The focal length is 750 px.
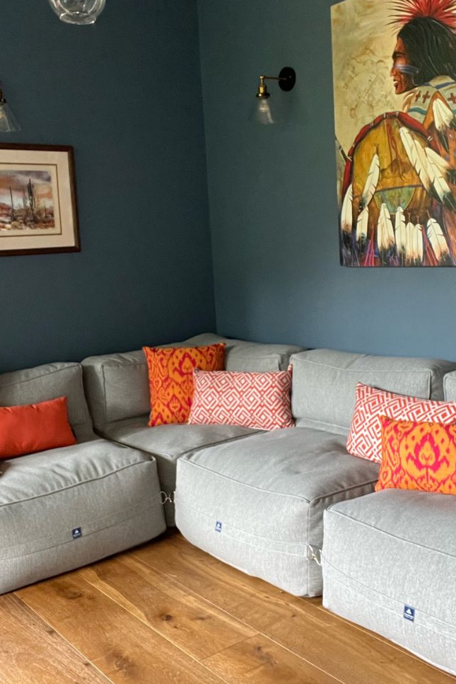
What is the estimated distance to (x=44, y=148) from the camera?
12.5ft

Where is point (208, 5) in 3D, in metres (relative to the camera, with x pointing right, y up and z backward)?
(-0.11, 1.92, -4.21)

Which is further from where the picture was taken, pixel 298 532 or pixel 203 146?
pixel 203 146

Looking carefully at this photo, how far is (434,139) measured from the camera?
310 centimetres

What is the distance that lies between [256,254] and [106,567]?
1916 mm

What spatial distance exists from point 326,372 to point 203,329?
1285 millimetres

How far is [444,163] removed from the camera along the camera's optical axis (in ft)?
10.1

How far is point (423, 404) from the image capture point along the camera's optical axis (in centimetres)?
284

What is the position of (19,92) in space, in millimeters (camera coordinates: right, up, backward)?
(-1051, 1258, -3716)

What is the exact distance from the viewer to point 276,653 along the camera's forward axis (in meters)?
2.36

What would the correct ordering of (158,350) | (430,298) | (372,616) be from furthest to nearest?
1. (158,350)
2. (430,298)
3. (372,616)

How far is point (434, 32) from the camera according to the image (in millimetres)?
3024

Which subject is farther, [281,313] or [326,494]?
[281,313]

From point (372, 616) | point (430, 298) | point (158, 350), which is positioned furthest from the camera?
point (158, 350)

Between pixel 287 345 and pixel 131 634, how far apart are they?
1.81 meters

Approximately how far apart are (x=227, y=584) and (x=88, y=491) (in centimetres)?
66

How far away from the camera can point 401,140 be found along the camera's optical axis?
10.6 feet

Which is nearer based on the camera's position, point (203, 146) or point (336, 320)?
point (336, 320)

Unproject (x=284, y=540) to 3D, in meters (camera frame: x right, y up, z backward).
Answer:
(0.20, -0.69, -2.64)

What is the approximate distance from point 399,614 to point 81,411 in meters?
1.97

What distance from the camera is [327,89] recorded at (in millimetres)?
3578

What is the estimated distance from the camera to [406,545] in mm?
2236

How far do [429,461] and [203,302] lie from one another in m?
2.21
